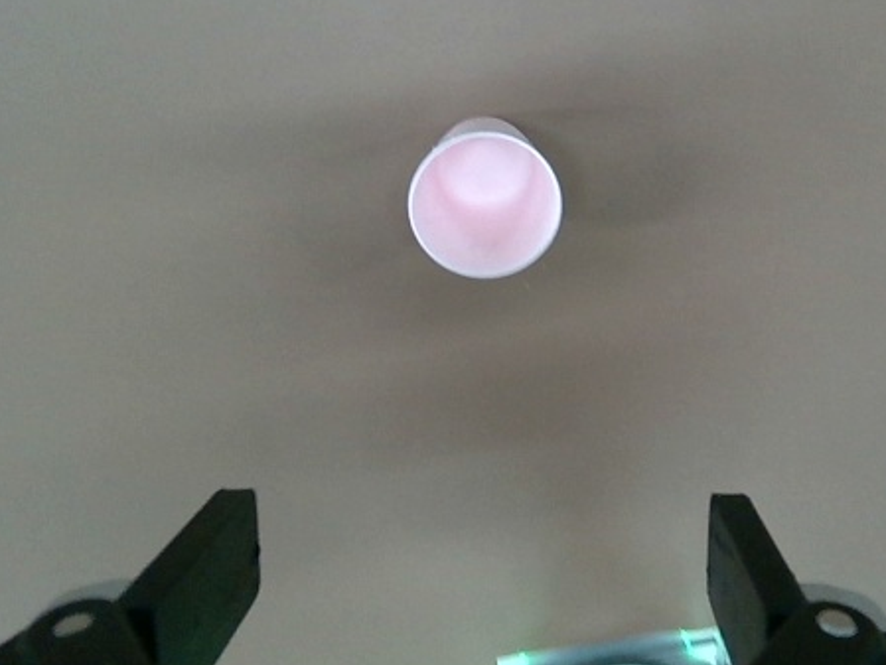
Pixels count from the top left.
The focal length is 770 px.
### How far across, left or right, is the pink cup from the jaws in millimeters?
21mm to the left

### So how far away from us is the pink cup in this picture in millimeters?
454mm

### To point directly at the pink cup, which way does the arm need to shift in the wrist camera view, upward or downward?
Up

